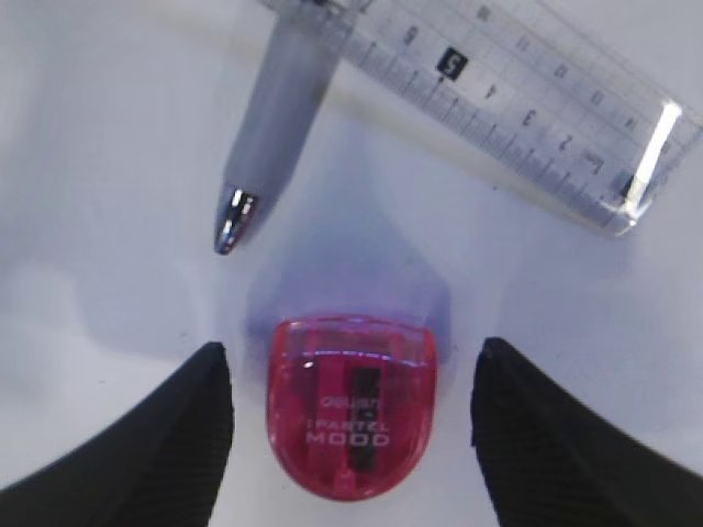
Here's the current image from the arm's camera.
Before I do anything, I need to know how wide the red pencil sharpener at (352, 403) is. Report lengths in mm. 36 millimetres
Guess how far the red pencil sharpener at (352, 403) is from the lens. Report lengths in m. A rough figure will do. 0.12 metres
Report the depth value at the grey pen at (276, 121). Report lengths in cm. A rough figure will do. 11 centimetres
